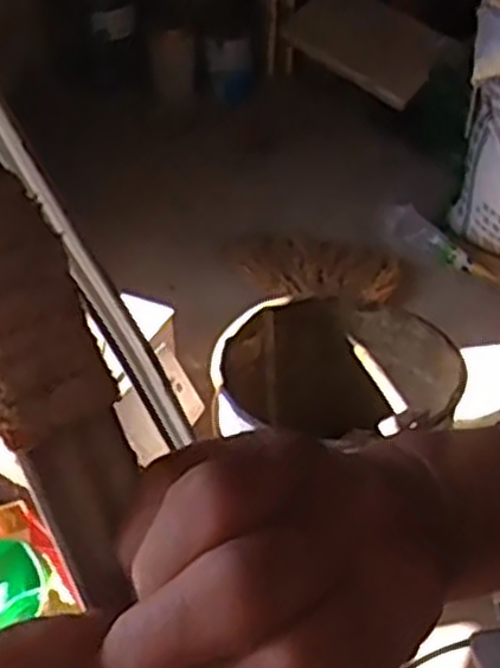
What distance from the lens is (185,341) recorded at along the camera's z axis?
1.756 meters

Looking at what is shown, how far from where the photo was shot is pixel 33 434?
0.192 metres

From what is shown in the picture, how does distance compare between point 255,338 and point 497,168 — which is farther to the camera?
point 497,168

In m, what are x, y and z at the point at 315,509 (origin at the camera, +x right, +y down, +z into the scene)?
(0.015, 0.040, 0.194)

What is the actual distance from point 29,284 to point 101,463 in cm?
4.9

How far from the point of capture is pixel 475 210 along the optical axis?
1.990 meters

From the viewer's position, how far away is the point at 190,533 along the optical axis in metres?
0.183

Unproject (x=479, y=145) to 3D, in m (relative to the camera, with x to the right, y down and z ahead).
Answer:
(0.503, -0.408, 1.942)

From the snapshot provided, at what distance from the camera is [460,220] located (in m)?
2.085

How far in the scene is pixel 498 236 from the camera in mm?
1959

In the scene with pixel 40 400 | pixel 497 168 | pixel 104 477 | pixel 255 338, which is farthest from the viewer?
pixel 497 168

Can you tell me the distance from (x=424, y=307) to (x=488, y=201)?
0.272m

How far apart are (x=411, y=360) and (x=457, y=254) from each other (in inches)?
31.14

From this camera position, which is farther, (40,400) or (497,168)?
(497,168)

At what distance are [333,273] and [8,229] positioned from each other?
65.51 inches

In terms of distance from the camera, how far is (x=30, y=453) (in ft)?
0.640

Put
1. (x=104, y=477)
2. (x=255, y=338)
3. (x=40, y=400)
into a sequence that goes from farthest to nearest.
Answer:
(x=255, y=338) → (x=104, y=477) → (x=40, y=400)

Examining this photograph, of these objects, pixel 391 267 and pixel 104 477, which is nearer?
pixel 104 477

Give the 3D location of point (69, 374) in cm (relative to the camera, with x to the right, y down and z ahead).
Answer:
(-3.9, 1.0, 19.7)

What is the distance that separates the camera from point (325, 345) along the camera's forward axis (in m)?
1.261

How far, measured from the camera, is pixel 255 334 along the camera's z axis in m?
1.205

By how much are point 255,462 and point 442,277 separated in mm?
1800
